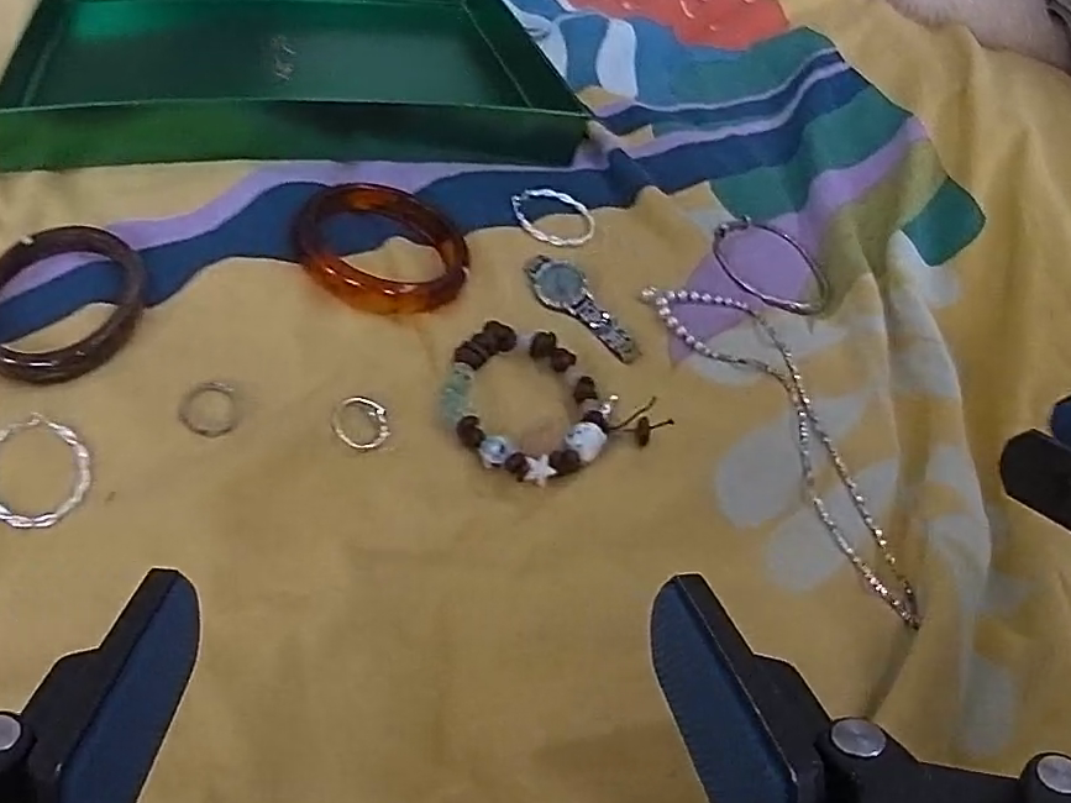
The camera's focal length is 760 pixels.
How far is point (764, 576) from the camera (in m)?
0.24
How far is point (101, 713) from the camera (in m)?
0.07
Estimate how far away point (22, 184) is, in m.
0.32
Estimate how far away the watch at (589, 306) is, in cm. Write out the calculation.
Physical size ≈ 5.8 cm
Edge pixels: (528, 263), (633, 337)
Size in the image = √((633 − 528)² + (337 − 263)²) = 128 px
Distance = focal length × physical size / size in the image = 760 × 5.8 / 128 = 34.4 cm
